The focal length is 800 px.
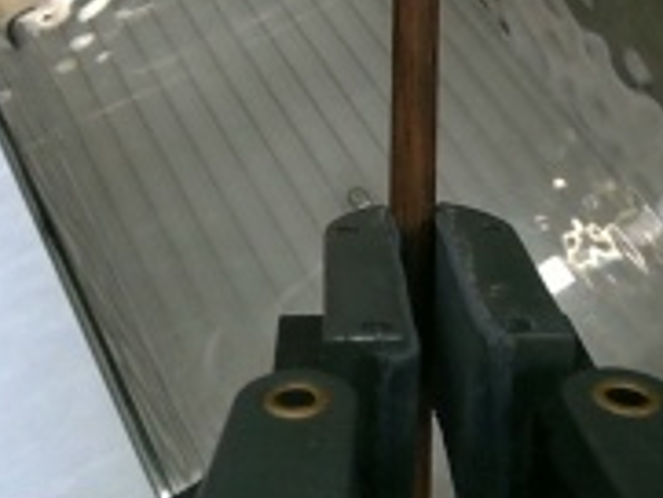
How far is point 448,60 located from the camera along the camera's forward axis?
0.263 meters

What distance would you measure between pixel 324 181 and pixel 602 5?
0.095 metres

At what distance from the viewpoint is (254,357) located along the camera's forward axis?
225mm

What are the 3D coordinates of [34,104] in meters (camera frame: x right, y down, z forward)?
(-0.098, -0.048, 0.264)

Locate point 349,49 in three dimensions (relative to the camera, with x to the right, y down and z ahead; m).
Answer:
(0.006, -0.068, 0.268)

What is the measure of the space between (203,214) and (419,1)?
16.8cm

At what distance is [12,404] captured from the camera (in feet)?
0.742

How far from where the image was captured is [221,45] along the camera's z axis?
10.71 inches

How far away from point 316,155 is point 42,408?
10.9cm

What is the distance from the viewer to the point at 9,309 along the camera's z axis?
238 millimetres

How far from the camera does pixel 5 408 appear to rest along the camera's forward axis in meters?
0.226

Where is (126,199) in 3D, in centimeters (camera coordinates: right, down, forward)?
(-6.4, -1.6, 24.9)

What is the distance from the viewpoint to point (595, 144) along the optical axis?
0.805 feet

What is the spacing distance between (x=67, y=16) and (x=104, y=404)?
14.2 cm

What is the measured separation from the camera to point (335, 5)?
276mm

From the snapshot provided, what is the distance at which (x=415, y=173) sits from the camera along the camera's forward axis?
0.293 feet

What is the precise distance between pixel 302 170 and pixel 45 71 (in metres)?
0.099

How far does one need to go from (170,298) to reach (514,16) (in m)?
0.141
